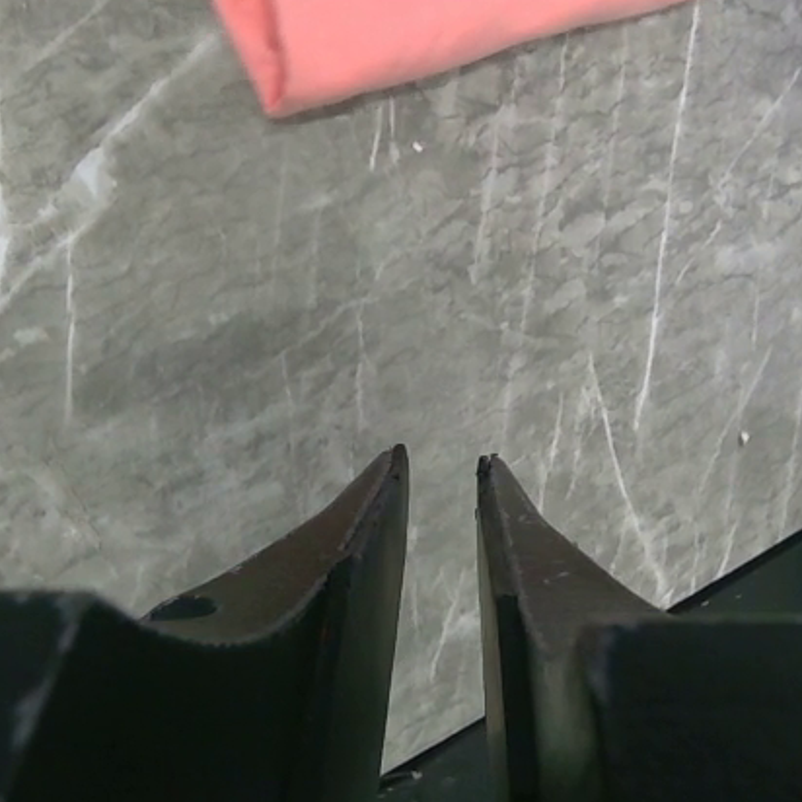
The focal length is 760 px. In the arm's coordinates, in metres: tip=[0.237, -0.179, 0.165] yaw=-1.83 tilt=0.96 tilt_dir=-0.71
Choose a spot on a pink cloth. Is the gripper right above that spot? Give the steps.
Pink cloth: pixel (343, 4)
Where the gripper would land: (236, 406)
Error right in the image: about 0.029 m
Error up in the image: about 0.140 m
Image right, in the arm's axes = (cos(yaw), sin(yaw)) = (cos(-1.83), sin(-1.83)) = (-0.256, -0.967)
Image up, in the arm's axes = (-sin(yaw), cos(yaw)) = (0.967, -0.256)
Move = error right * image right + error up * image up = 0.029 * (-0.256, -0.967) + 0.140 * (0.967, -0.256) = (0.128, -0.064) m
Target = tip + move = (0.237, -0.179) + (0.128, -0.064) = (0.365, -0.243) m
Distance to move = sqrt(0.128^2 + (-0.064)^2) = 0.143 m
Lined up (within 0.02 m)? 0.143 >= 0.02, so no
